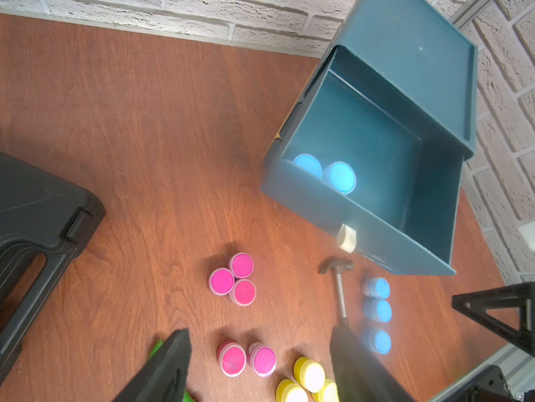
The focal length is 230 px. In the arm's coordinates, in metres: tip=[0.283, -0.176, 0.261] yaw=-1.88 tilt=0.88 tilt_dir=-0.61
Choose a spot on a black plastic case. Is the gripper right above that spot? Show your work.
Black plastic case: at (9, 244)
Going straight down, the gripper lands at: (203, 308)
Error right in the image ≈ -0.198 m
Error up in the image ≈ 0.059 m
Image right, in the arm's axes = (cos(yaw), sin(yaw)) = (cos(-1.88), sin(-1.88)) = (-0.304, -0.953)
Image up, in the arm's axes = (-sin(yaw), cos(yaw)) = (0.953, -0.304)
Move = error right × image right + error up × image up = -0.198 × (-0.304, -0.953) + 0.059 × (0.953, -0.304) = (0.116, 0.171) m
Goal = tip + move = (0.283, -0.176) + (0.116, 0.171) = (0.399, -0.005) m
Length of the move = √(0.116² + 0.171²) = 0.207 m
Lined up (within 0.02 m)? 0.207 ≥ 0.02, so no
